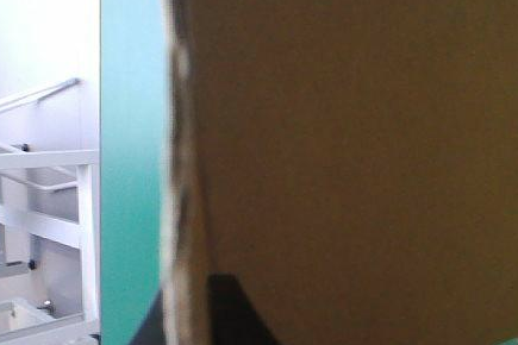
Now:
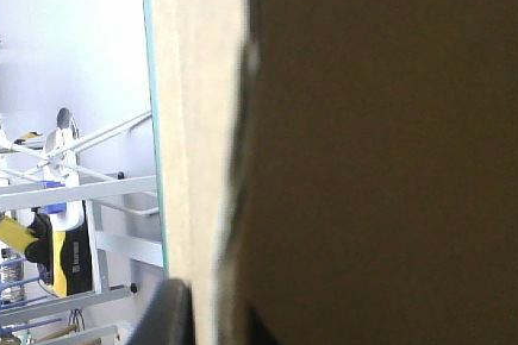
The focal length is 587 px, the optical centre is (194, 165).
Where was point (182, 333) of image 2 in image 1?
on the gripper
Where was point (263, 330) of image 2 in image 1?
on the gripper
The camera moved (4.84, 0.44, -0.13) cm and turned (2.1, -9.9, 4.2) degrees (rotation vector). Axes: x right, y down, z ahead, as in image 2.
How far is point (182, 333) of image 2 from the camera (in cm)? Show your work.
Match in image 1: it moves with the camera, so can't triangulate
Depth by eye ≈ 9.3 cm
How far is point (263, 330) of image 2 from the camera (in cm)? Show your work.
Match in image 1: it moves with the camera, so can't triangulate
Depth by eye ≈ 9.3 cm
